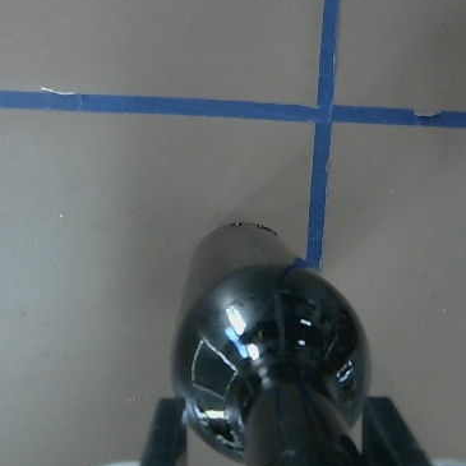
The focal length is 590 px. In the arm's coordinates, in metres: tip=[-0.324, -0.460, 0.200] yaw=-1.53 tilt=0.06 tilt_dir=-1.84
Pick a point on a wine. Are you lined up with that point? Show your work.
Wine: at (271, 345)
Going straight down, the gripper lands at: (229, 272)
Error right in the picture ≈ 0.005 m
Error up in the picture ≈ 0.013 m, ignoring height (the point only appears below the landing spot because of the viewpoint)
Picture right, in the arm's axes = (cos(yaw), sin(yaw)) = (cos(-1.53), sin(-1.53)) = (0.041, -0.999)
Picture up, in the arm's axes = (-sin(yaw), cos(yaw)) = (0.999, 0.041)
Move = error right × picture right + error up × picture up = 0.005 × (0.041, -0.999) + 0.013 × (0.999, 0.041) = (0.013, -0.004) m
New position = tip + move = (-0.324, -0.460) + (0.013, -0.004) = (-0.311, -0.464) m
Distance to move = √(0.013² + (-0.004)²) = 0.014 m
Lined up (within 0.02 m)? 0.014 < 0.02, so yes
